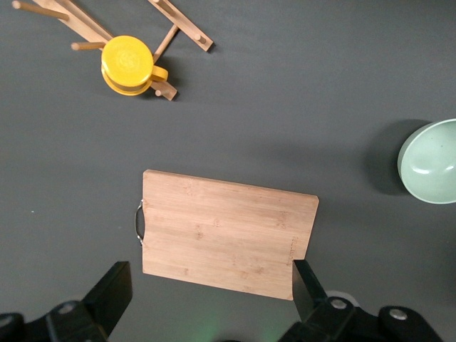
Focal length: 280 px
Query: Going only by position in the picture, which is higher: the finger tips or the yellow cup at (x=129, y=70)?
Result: the yellow cup at (x=129, y=70)
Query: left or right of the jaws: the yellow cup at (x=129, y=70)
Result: left
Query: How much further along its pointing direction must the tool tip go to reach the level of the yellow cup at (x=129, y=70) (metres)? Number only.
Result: 0.226
